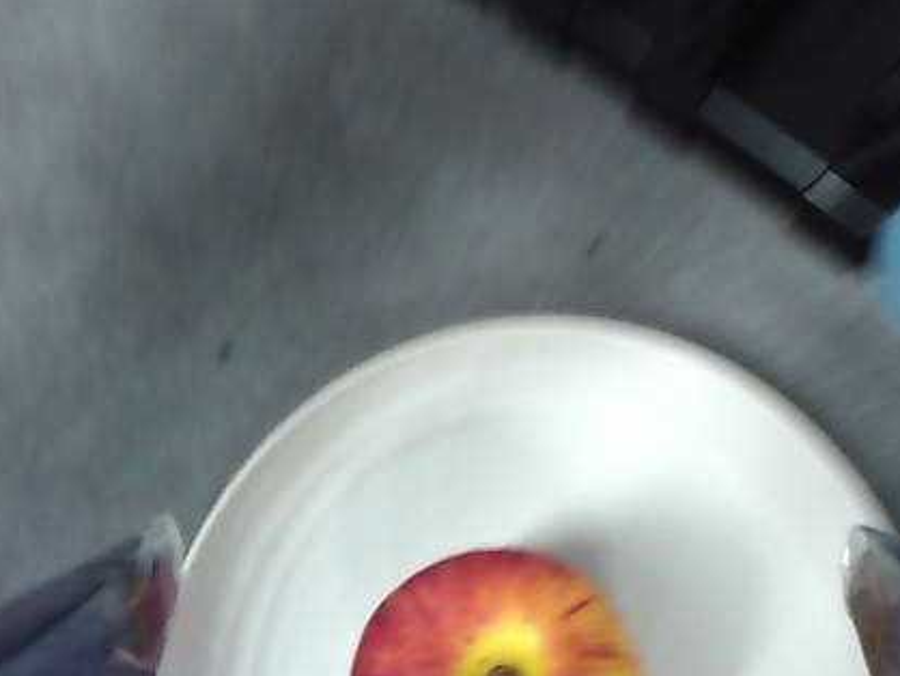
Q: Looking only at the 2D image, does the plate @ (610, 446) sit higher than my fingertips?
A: Yes.
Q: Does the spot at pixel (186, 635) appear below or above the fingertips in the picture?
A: Below.
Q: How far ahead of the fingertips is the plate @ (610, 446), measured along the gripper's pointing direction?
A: 135 millimeters.
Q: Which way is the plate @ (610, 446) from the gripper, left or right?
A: Right.
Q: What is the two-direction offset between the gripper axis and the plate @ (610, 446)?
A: Right: 27 millimeters and down: 49 millimeters.
